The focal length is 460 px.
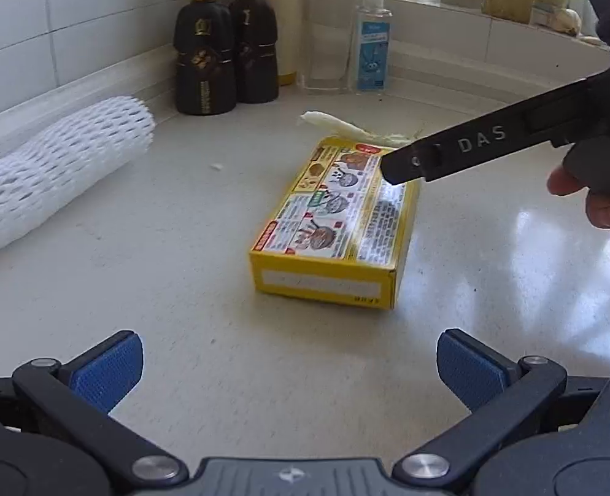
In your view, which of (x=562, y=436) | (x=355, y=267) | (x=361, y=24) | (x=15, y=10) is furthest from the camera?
(x=361, y=24)

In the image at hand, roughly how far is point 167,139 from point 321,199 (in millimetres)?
187

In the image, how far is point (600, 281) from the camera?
0.251 meters

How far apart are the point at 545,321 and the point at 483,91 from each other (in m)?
0.329

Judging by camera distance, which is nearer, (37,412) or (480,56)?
(37,412)

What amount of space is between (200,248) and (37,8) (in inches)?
8.86

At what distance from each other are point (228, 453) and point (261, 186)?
197mm

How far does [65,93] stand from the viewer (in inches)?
12.43

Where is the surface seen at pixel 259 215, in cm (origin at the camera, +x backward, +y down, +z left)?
(-28.9, -2.0, 2.9)

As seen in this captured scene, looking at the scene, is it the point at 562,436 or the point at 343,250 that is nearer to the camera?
the point at 562,436

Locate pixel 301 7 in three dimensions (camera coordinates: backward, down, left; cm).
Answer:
(-45.1, -26.1, 0.3)

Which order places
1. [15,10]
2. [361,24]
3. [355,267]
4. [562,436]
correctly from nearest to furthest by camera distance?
[562,436] < [355,267] < [15,10] < [361,24]

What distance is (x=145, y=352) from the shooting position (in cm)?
19.7

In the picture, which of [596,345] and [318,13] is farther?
[318,13]

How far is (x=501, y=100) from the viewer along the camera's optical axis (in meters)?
0.461

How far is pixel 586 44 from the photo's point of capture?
39.7 cm

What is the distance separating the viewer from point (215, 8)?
0.371 metres

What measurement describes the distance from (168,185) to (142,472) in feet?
0.911

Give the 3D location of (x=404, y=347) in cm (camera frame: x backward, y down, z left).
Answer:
(-20.7, 4.7, -4.6)

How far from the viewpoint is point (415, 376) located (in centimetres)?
19.4

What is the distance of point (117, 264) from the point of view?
0.243 meters

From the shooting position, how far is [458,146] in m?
0.193

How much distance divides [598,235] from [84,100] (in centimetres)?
41.8
